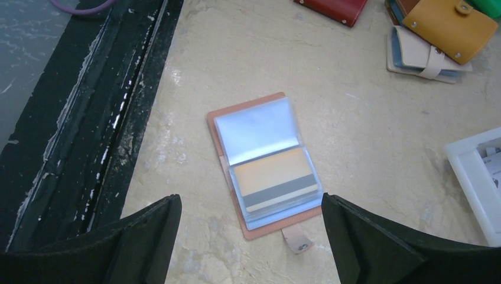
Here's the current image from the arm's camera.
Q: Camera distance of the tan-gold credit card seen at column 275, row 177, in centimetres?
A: Around 29 cm.
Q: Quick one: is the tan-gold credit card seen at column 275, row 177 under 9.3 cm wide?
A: Yes.
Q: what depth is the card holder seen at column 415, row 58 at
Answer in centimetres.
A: Looks like 36 cm.
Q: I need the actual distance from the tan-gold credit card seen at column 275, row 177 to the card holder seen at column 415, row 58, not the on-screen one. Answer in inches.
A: roughly 10 in
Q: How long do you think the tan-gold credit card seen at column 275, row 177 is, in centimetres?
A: It's about 9 cm long.
